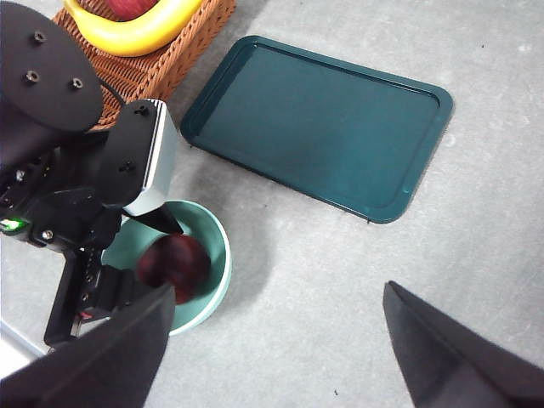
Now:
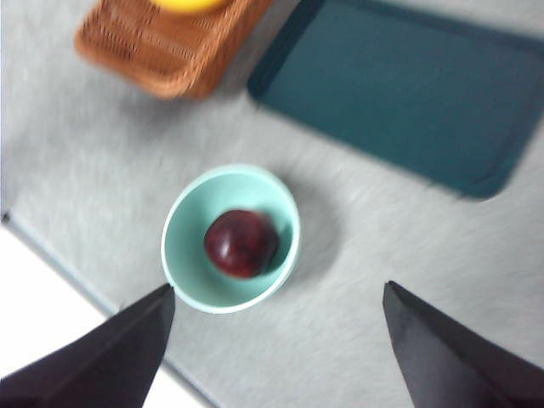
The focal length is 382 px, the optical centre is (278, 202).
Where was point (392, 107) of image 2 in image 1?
[311, 143]
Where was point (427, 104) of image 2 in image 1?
[340, 141]
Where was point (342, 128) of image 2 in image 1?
[269, 162]
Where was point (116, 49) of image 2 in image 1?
hidden
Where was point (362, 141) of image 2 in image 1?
[287, 173]
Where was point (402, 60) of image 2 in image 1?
[319, 103]
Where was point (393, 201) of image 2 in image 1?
[316, 225]
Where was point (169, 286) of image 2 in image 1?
on the gripper
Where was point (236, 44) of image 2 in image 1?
[170, 87]
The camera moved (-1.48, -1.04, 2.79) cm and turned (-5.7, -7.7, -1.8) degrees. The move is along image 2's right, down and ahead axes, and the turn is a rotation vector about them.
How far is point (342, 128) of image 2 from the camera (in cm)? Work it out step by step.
Same point in image 1: (269, 162)
Lens distortion: small
With the camera's turn undone = (269, 162) rotated by (5.7, 7.7, 1.8) degrees = (323, 123)
Disparity in x = 323 - 342 = -19 px
Pixels from centre = 323 - 278 = 45 px
Depth = (focal length × move right - pixels from centre × move ahead) / disparity = (382 × (-1.48) - 45 × 2.79) / (-19) = (-565.36 - 125.55) / (-19) = -690.91 / (-19) = 36.4 cm
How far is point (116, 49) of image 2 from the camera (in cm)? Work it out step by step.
Same point in image 1: hidden, so can't triangulate
Depth by eye ≈ 46.7 cm
